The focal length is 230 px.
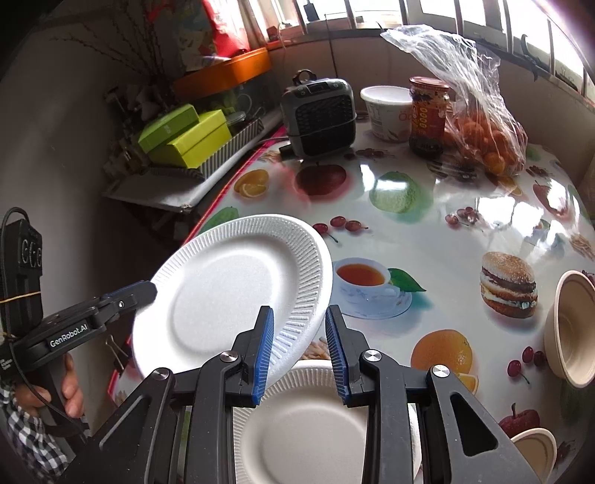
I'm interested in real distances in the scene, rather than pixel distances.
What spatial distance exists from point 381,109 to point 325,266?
1.113 ft

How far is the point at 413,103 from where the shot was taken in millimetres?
268

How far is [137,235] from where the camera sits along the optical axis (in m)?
0.930

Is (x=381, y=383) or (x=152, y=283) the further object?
(x=152, y=283)

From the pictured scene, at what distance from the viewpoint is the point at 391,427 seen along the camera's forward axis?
4.4 cm

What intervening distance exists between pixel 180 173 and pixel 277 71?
427 mm

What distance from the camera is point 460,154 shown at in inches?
11.71

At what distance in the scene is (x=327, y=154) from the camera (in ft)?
1.205

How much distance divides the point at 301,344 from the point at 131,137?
942 millimetres

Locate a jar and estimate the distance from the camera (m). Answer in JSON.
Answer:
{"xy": [428, 112], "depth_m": 0.256}

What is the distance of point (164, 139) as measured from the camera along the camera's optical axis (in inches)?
15.70

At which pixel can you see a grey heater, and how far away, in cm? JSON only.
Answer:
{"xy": [320, 112], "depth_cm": 29.6}

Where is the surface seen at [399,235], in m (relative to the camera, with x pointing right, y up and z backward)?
(0.121, 0.021, -0.251)

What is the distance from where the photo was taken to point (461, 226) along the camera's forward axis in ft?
0.765

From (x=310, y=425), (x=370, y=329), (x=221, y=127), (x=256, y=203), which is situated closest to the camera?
(x=310, y=425)

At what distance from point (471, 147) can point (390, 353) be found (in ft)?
1.157

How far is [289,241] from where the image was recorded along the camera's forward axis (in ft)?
0.545

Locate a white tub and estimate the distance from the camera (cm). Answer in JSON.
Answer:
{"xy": [387, 108], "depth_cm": 31.1}

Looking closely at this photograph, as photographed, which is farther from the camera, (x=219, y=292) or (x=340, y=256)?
(x=340, y=256)

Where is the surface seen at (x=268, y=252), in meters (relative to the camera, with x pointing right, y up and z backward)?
(-0.022, 0.000, -0.174)
